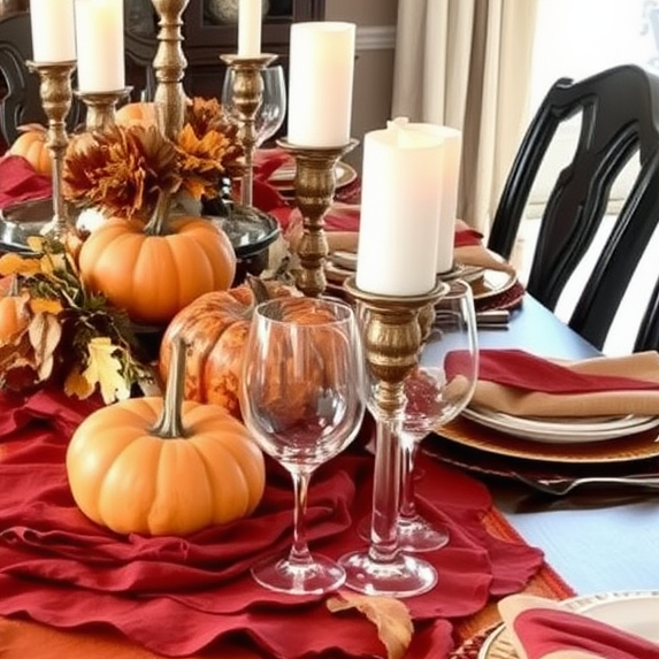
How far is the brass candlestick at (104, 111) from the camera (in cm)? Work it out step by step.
Edges: (77, 95), (128, 95)
Real size: about 5.8 cm
Apparent size = 128 - 77 = 51 px
Focal length: about 1380 px
Distance = focal length * real size / apparent size = 1380 * 5.8 / 51 = 156.9 cm
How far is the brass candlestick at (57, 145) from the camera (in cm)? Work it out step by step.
Edges: (44, 62), (64, 233)
Real size: about 19.5 cm
Apparent size = sqrt((64 - 44)^2 + (233 - 62)^2) = 172 px
Distance = focal length * real size / apparent size = 1380 * 19.5 / 172 = 156.5 cm
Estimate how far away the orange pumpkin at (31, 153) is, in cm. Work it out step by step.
Edges: (8, 148), (51, 172)
Real size: about 7.9 cm
Apparent size = sqrt((51 - 8)^2 + (172 - 148)^2) = 49 px
Distance = focal length * real size / apparent size = 1380 * 7.9 / 49 = 222.5 cm
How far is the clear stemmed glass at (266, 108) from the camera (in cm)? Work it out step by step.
Edges: (264, 66), (264, 145)
Real size: about 11.9 cm
Apparent size = 145 - 66 = 79 px
Distance = focal length * real size / apparent size = 1380 * 11.9 / 79 = 207.9 cm
